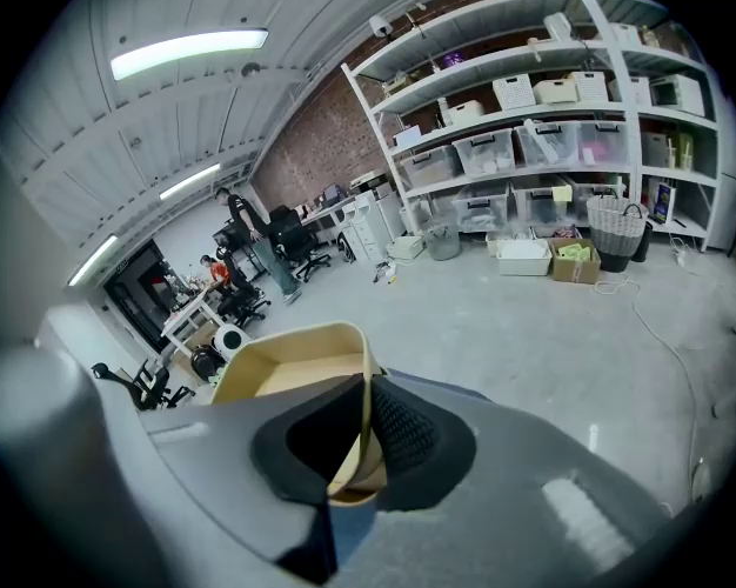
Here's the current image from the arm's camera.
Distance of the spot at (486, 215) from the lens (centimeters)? 118
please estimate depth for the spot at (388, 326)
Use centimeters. 118
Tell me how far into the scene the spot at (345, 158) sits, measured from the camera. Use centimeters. 223
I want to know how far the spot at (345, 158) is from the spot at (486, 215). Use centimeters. 216
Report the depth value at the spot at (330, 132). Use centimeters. 202
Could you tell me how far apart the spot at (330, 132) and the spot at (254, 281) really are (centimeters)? 395
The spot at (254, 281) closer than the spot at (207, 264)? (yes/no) No.
